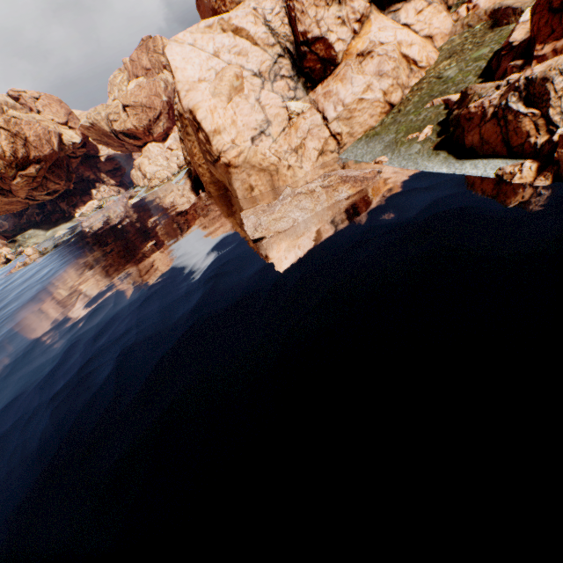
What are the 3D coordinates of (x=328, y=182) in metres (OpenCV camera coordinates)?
(4.04, -8.49, 24.14)

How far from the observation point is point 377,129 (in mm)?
31359

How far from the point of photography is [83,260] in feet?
156

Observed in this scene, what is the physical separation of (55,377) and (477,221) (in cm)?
2892

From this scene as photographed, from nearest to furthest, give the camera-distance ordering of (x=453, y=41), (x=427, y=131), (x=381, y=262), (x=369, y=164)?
(x=381, y=262)
(x=427, y=131)
(x=369, y=164)
(x=453, y=41)

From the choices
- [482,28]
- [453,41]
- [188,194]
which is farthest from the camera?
[188,194]

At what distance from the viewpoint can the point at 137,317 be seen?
22484mm

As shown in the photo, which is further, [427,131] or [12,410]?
[427,131]

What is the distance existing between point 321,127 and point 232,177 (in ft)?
41.8

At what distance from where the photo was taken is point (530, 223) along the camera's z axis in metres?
13.3

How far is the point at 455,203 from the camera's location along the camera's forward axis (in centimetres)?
1695

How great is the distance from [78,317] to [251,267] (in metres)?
19.5

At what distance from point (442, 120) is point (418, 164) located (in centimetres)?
532

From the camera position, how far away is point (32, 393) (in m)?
19.8

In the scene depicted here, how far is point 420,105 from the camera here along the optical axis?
2836 cm

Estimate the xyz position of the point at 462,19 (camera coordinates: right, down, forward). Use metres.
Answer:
(21.79, -31.55, 33.94)

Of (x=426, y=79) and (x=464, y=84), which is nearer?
(x=464, y=84)

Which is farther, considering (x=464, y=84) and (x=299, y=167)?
(x=299, y=167)

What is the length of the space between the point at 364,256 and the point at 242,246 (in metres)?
12.0

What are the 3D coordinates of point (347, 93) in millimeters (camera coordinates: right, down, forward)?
(7712, -22101, 33125)

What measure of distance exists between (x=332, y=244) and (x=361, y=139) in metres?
20.4

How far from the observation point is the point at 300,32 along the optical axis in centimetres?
3722

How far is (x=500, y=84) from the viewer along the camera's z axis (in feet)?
61.1
